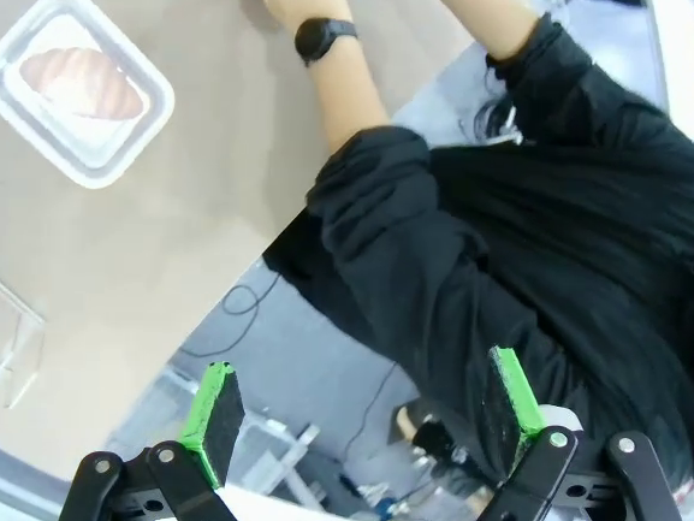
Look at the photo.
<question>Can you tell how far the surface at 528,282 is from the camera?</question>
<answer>~40.2 cm</answer>
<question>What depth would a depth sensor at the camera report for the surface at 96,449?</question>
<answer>~50.1 cm</answer>
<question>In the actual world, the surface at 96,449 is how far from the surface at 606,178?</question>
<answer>~72.1 cm</answer>
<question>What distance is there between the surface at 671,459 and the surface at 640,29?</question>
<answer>~331.5 cm</answer>
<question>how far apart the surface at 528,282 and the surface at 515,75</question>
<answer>~24.3 cm</answer>
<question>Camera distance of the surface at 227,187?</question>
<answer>~51.4 cm</answer>
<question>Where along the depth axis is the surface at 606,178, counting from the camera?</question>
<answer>~40.0 cm</answer>
